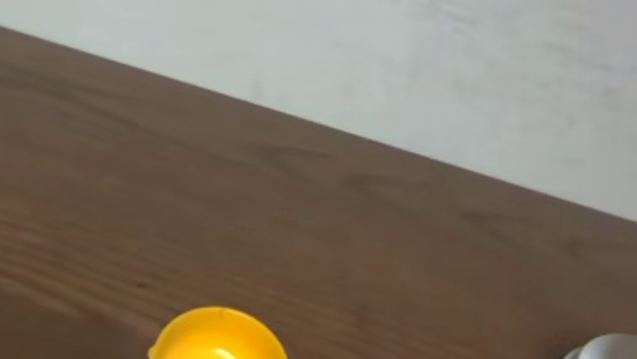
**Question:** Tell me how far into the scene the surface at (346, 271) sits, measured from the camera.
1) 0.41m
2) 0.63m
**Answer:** 1

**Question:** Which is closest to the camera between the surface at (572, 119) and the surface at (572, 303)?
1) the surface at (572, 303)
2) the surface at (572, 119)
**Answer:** 1

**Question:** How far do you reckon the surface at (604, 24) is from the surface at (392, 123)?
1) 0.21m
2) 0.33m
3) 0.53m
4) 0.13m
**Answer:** 1

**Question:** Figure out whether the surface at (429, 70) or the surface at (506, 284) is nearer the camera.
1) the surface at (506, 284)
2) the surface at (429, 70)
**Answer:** 1

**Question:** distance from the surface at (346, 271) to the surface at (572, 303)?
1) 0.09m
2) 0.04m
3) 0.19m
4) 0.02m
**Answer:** 3

